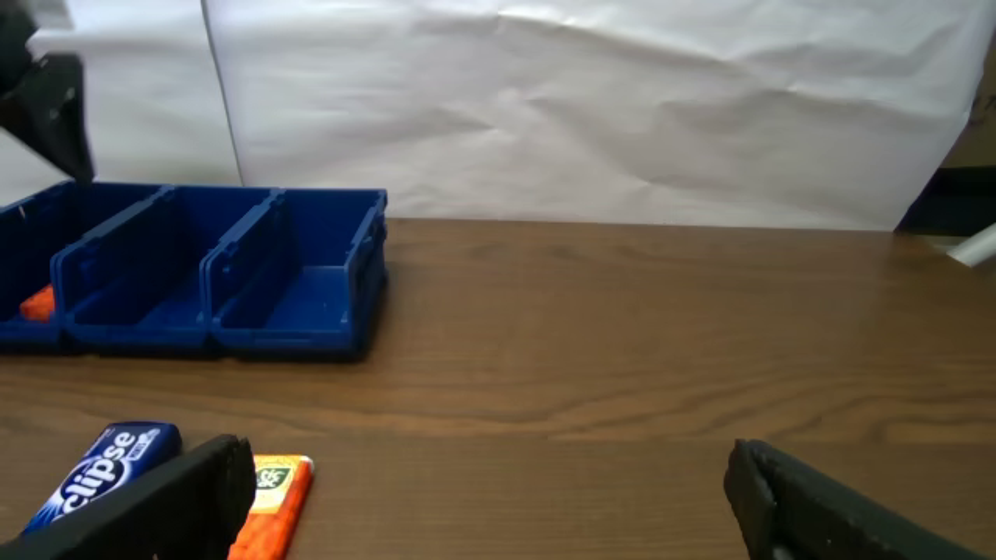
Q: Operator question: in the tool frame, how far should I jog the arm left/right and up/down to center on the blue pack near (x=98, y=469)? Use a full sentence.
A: Aligning the claw with the blue pack near (x=98, y=469) in the tool frame takes 20.5 centimetres left and 13.1 centimetres down.
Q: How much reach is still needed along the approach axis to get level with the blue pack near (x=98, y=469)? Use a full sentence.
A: The along-axis distance from the fingertips to the blue pack near (x=98, y=469) works out to 10.5 centimetres.
